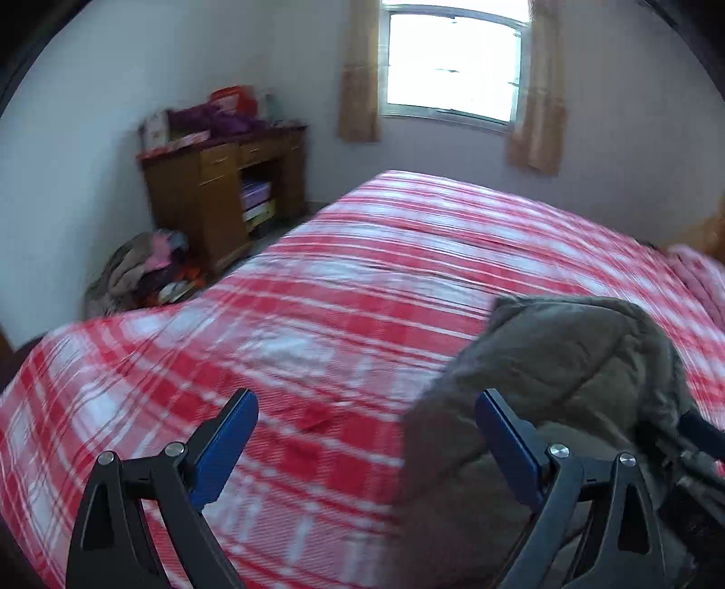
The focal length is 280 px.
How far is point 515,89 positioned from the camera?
1.301 m

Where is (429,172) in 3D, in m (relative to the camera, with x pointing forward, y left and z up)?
(1.813, -0.478, 0.967)

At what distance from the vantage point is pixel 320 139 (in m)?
1.840

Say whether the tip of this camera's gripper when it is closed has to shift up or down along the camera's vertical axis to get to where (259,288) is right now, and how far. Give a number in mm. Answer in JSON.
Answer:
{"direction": "up", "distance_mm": 59}

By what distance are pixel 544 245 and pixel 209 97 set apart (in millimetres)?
2016

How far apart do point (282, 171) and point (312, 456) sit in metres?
1.854

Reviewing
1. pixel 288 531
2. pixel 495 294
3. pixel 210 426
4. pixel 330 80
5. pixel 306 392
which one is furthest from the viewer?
pixel 330 80

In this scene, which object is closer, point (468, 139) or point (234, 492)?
point (234, 492)

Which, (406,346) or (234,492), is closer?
(234,492)

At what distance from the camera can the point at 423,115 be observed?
163.1 cm

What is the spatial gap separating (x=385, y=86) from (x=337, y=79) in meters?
0.349

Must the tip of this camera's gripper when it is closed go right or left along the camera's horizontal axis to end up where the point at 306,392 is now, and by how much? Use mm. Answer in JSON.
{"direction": "left", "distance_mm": 52}

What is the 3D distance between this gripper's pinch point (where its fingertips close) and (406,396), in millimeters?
127

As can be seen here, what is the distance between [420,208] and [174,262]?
45.80 inches

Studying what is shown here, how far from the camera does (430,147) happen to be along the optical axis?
1.709 meters

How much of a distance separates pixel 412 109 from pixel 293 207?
1.137m

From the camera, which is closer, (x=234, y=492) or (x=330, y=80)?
(x=234, y=492)

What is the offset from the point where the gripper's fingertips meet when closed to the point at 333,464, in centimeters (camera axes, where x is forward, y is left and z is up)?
(5.8, 2.3, -8.6)

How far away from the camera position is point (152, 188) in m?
1.104

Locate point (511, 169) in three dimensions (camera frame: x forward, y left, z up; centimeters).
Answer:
(160.3, -105.0, 97.2)

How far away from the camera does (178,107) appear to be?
106.4cm

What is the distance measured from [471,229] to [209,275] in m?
1.282

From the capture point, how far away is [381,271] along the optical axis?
0.415 m

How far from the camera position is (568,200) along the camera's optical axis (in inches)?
60.36

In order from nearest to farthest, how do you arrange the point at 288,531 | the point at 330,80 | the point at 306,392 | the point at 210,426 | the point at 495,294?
the point at 210,426 → the point at 288,531 → the point at 306,392 → the point at 495,294 → the point at 330,80

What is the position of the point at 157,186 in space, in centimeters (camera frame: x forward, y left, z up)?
(109.1, 110.3, 64.1)

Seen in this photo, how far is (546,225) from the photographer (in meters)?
0.709
